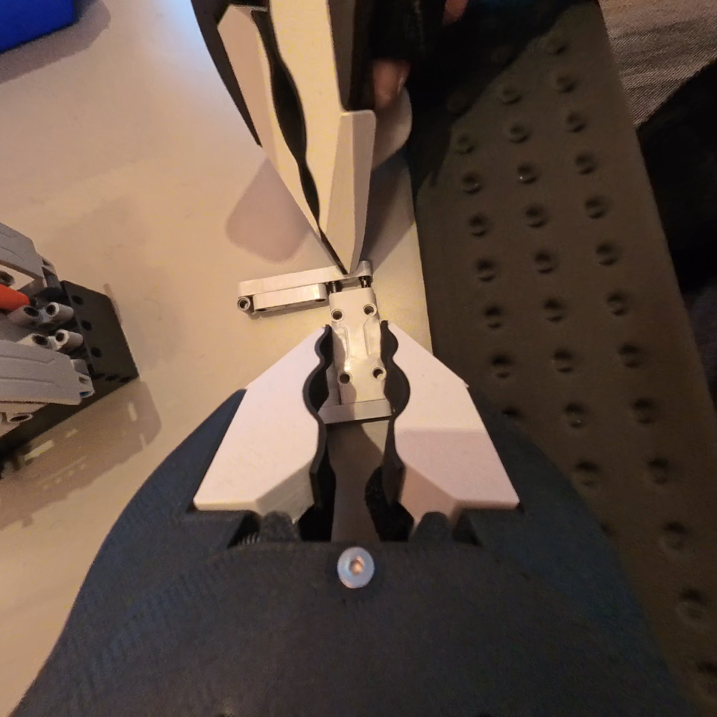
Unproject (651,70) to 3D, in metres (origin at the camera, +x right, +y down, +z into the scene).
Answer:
(0.908, -0.892, 0.932)

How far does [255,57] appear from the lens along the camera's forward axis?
4.42 inches

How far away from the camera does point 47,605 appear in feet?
0.512

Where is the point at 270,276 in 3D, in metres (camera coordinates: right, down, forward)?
(-0.049, -0.046, 0.169)

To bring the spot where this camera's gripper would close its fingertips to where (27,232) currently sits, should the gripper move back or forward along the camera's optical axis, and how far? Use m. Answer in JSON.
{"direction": "forward", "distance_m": 0.046}

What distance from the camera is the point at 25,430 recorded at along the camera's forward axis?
0.158 metres

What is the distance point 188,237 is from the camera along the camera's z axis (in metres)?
0.181

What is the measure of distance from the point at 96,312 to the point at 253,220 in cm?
10.1

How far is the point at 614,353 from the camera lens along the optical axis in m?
0.119

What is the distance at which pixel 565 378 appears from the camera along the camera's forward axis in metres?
0.120

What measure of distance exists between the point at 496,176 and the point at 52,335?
22.9cm

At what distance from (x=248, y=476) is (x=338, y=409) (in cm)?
7.9

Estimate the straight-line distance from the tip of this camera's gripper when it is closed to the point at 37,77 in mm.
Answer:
309

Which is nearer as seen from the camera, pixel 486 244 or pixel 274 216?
pixel 486 244

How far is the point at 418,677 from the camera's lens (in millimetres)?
39

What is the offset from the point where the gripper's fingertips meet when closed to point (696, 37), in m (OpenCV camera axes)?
(1.037, -0.969, 0.771)

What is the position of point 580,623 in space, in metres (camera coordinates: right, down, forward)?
(0.032, 0.038, 0.043)

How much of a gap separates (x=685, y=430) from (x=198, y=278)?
235 mm

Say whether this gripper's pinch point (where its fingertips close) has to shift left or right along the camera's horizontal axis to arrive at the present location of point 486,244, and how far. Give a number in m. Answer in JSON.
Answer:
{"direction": "right", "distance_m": 0.057}

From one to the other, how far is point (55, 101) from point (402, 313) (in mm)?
292

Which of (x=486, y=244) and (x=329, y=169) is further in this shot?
(x=486, y=244)

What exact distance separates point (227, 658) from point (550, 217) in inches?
6.73

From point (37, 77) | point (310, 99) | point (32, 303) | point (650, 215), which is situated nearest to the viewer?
point (310, 99)

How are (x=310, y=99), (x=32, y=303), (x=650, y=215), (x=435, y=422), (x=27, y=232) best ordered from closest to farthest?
(x=435, y=422)
(x=310, y=99)
(x=650, y=215)
(x=32, y=303)
(x=27, y=232)

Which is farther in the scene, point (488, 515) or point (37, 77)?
point (37, 77)

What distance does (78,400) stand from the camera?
12.8 centimetres

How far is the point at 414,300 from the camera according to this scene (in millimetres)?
155
